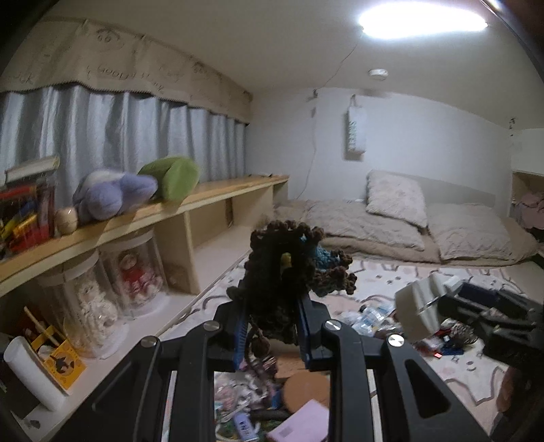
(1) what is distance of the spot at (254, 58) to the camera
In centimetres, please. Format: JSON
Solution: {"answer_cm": 77.9}
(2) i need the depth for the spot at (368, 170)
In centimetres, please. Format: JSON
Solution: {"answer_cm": 121.4}
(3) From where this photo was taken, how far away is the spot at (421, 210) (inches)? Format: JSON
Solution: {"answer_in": 37.5}
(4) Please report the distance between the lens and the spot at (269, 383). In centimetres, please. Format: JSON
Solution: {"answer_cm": 29.0}
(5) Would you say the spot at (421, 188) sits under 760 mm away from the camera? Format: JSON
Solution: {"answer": false}
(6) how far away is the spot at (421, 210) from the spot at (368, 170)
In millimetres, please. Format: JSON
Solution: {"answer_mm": 440}
